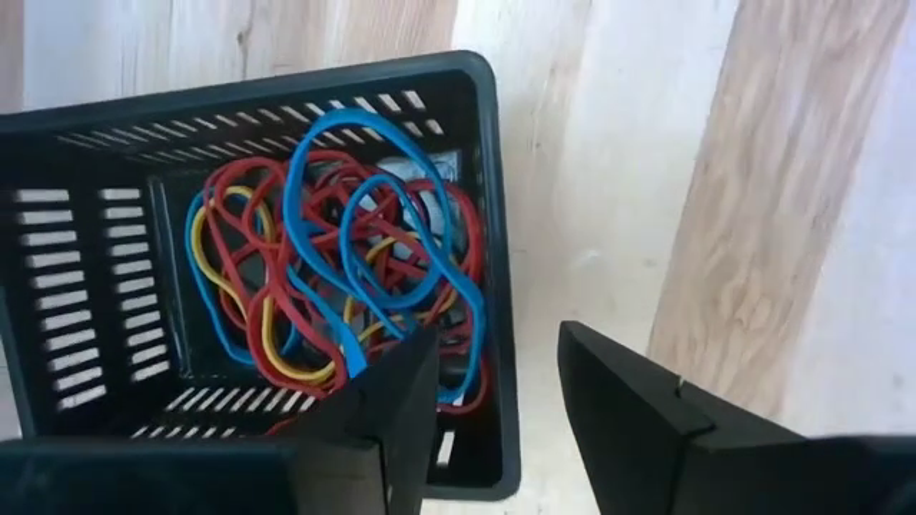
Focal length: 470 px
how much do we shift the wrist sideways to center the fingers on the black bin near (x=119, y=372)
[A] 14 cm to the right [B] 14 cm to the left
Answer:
B
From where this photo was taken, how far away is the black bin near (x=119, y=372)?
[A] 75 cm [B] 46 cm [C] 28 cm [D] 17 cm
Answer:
D
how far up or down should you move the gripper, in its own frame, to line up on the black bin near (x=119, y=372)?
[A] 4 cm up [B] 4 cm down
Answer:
B
